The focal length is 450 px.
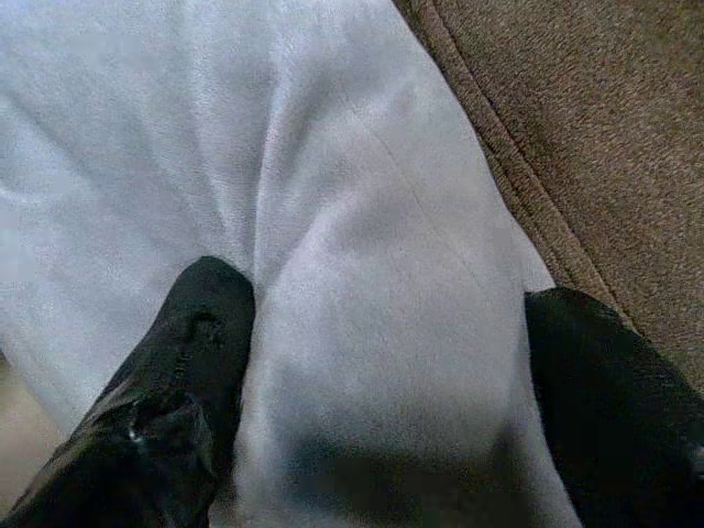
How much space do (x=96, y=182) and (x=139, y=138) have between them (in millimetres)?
17

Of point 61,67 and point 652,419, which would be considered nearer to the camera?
point 652,419

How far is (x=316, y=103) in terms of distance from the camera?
0.269 ft

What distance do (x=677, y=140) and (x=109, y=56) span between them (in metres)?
0.115

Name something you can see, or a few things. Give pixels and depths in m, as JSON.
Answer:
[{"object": "grey fabric", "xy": [363, 220], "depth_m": 0.079}]

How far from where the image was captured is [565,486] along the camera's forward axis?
0.244ft

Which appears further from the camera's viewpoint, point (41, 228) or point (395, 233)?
point (41, 228)

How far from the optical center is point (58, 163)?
0.336 ft

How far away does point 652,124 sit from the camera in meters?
0.090

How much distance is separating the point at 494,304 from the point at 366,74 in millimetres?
48

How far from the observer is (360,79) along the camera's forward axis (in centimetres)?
8.3

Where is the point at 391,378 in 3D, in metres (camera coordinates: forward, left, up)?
(0.073, -0.006, -0.019)

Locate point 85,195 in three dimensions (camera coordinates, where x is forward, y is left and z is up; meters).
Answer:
(0.103, 0.062, 0.015)

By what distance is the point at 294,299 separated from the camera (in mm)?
80

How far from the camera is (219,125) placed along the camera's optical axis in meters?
0.086

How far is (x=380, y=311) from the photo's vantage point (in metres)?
0.076
